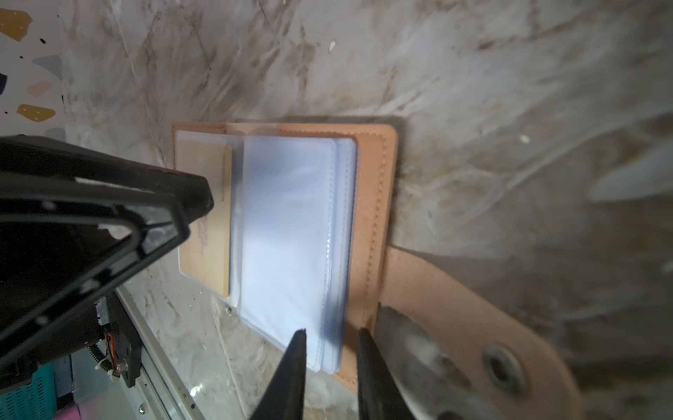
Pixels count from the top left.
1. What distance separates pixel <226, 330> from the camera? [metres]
Approx. 0.163 metres.
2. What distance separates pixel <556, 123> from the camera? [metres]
Approx. 0.061 metres.
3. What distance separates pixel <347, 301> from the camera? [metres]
Approx. 0.097 metres.
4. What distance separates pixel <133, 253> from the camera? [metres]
Approx. 0.074 metres.
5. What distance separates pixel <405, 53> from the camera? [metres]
Approx. 0.081 metres.
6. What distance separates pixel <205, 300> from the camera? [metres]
Approx. 0.176 metres.
